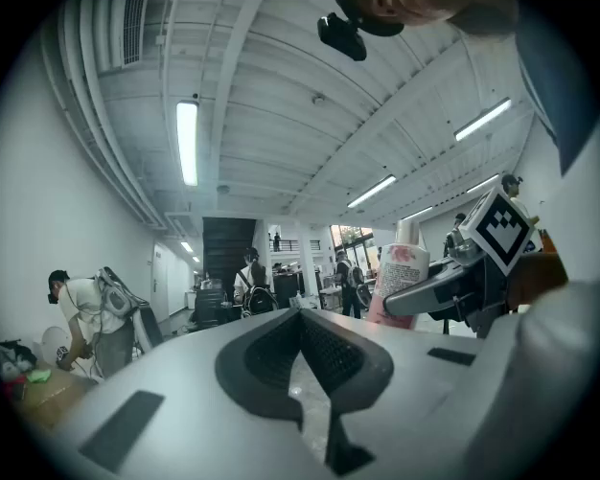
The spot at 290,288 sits 342 centimetres from the camera.
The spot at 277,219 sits 369 centimetres from the camera.
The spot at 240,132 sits 154 centimetres from the camera.
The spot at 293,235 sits 517 centimetres from the camera.
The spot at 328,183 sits 294 centimetres from the camera.
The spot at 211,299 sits 254 centimetres from the camera.
